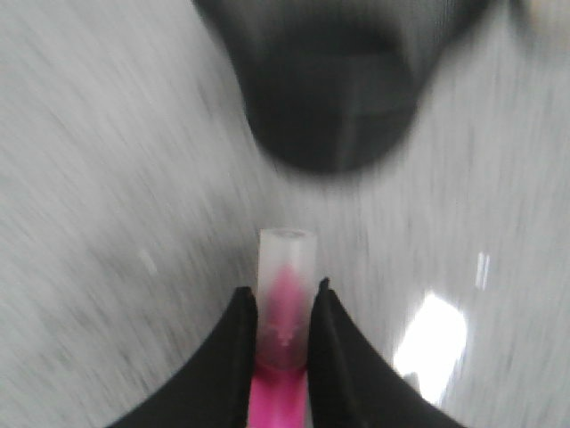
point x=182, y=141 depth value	23.2 cm
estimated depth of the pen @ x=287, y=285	11.5 cm
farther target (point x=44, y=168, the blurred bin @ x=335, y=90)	point x=44, y=168
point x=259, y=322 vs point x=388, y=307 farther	point x=388, y=307
